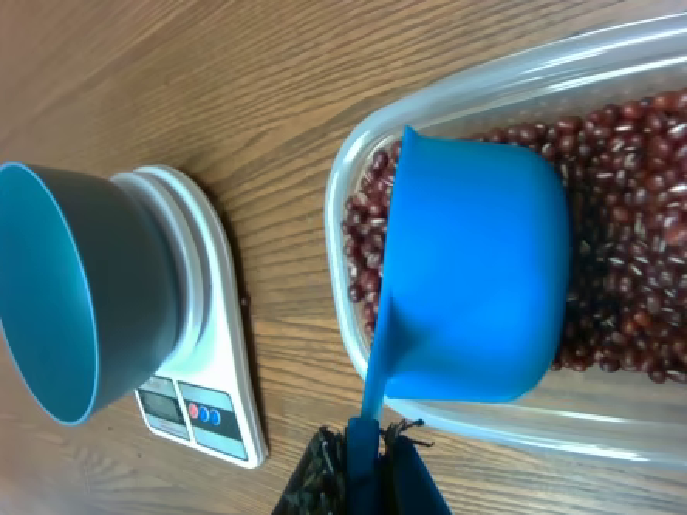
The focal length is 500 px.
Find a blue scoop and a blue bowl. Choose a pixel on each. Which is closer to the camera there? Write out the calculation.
Blue scoop: at (471, 308), depth ≈ 11.7 cm
Blue bowl: at (96, 302), depth ≈ 26.2 cm
Comparison: 11.7 < 26.2
Closer: blue scoop
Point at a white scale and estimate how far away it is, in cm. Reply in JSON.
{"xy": [197, 402], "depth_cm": 37.5}
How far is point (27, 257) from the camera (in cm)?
36.9
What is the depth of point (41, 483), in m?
0.706
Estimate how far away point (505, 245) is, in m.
0.118
